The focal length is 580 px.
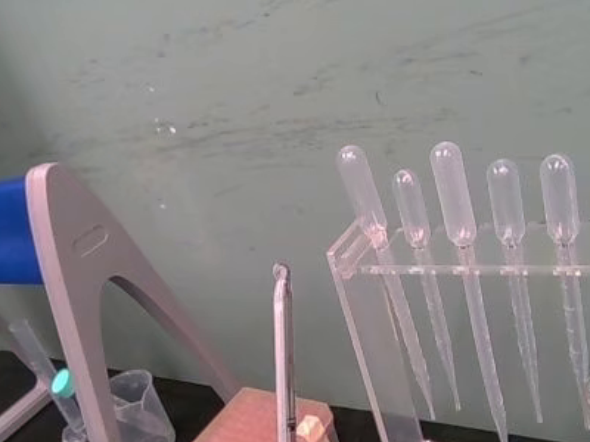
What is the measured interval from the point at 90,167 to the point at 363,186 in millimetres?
714

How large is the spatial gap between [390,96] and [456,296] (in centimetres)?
22.5

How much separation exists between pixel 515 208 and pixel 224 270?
634 mm

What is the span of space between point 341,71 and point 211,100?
0.608ft

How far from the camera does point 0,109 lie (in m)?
0.968

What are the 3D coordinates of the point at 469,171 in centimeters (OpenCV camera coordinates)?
(17.9, -4.9, 62.0)

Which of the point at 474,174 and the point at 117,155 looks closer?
the point at 474,174

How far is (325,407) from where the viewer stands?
1.346 ft

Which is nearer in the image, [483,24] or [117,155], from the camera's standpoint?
[483,24]

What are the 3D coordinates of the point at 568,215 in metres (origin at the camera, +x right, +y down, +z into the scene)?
(0.123, -0.002, 0.272)

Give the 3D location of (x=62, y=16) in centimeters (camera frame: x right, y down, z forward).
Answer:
(-31.8, -27.9, 79.9)

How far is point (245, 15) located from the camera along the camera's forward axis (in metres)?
0.664

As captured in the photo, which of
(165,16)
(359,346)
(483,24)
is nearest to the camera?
(359,346)

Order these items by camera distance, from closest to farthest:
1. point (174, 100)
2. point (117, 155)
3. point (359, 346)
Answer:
point (359, 346), point (174, 100), point (117, 155)

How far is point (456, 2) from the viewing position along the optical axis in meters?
0.555

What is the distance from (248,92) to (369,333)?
17.14 inches

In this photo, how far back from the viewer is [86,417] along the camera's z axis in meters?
0.361

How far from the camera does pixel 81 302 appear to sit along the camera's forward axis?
34.9 cm

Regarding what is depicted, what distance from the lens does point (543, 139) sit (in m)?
0.570

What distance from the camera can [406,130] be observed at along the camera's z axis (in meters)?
0.635

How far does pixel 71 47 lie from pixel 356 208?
2.129ft

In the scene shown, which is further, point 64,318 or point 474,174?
point 474,174

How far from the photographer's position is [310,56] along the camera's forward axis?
25.57 inches
